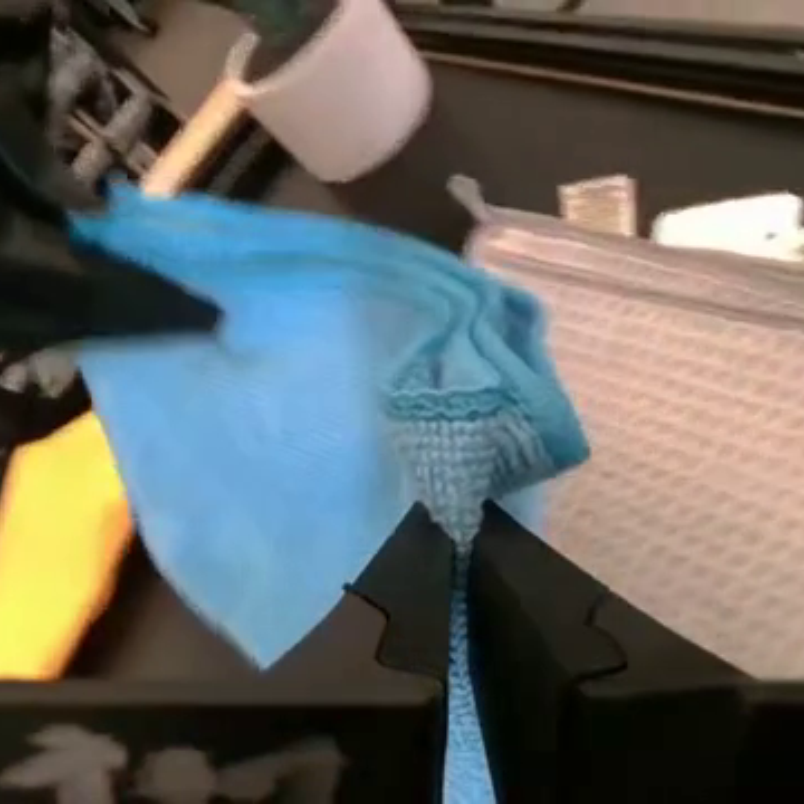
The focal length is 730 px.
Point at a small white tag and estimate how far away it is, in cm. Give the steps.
Pixel: (597, 199)
Endpoints: (561, 205), (635, 205)
Size in the image = 635 - 561 = 74 px
Real size: about 2.8 cm
Depth = focal length * real size / size in the image = 730 * 2.8 / 74 = 27.6 cm
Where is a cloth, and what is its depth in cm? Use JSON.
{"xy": [260, 521], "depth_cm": 19.2}
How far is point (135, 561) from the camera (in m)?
0.380
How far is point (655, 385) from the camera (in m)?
0.228
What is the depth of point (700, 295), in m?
0.232
